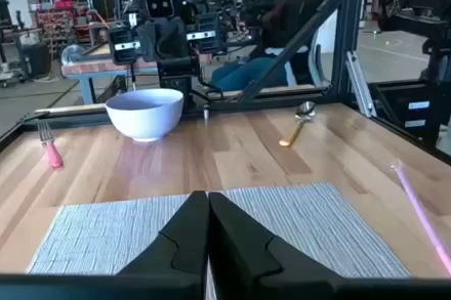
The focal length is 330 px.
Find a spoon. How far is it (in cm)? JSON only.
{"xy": [300, 124], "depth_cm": 57.2}
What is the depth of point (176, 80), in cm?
64.1
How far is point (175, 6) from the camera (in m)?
0.52
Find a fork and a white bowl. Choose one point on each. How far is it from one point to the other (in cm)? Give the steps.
Fork: pixel (49, 144), depth ≈ 55.1 cm
White bowl: pixel (146, 112), depth ≈ 53.1 cm
Difference in the image plane ≈ 17.1 cm
Depth difference = 55.1 - 53.1 = 2.0 cm
Distance = sqrt(difference in the image plane^2 + depth difference^2) = sqrt(17.1^2 + 2.0^2) = 17.2 cm
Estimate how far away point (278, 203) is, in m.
0.38
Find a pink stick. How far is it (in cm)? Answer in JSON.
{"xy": [425, 220], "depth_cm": 31.7}
